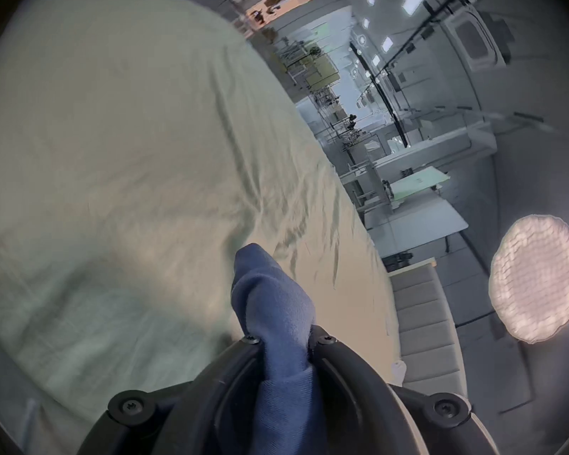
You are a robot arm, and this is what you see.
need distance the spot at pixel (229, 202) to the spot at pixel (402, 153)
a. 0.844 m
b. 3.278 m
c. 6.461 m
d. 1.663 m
c
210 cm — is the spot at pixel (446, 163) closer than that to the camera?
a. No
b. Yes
a
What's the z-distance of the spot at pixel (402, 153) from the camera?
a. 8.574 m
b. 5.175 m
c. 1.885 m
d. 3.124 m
b
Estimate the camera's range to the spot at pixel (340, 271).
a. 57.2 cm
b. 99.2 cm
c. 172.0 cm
a
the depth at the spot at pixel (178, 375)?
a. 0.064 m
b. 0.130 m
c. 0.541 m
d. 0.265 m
b
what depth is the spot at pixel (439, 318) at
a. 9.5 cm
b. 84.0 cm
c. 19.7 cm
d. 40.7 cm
b
